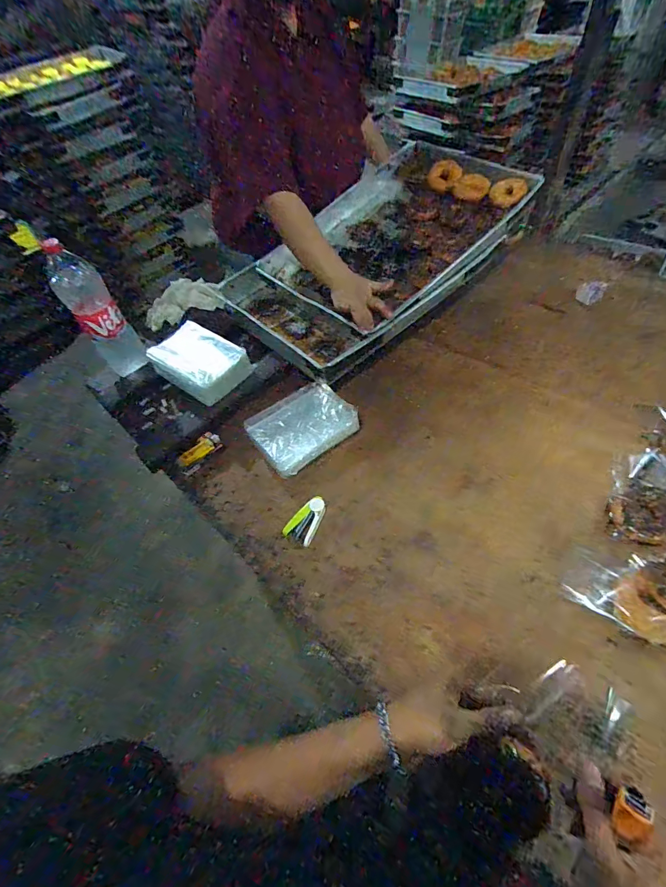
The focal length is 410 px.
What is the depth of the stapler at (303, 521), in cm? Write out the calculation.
Edge pixels: (319, 496), (294, 542)
True span ≈ 9.1 cm
Span in pixels = sqrt((319 - 294)^2 + (542 - 496)^2) = 52 px
Distance = focal length * true span / span in pixels = 410 * 9.1 / 52 = 71.8 cm
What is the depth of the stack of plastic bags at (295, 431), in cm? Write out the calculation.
Edge pixels: (264, 459), (346, 401)
True span ≈ 19.7 cm
Span in pixels = sqrt((346 - 264)^2 + (459 - 401)^2) = 100 px
Distance = focal length * true span / span in pixels = 410 * 19.7 / 100 = 80.8 cm
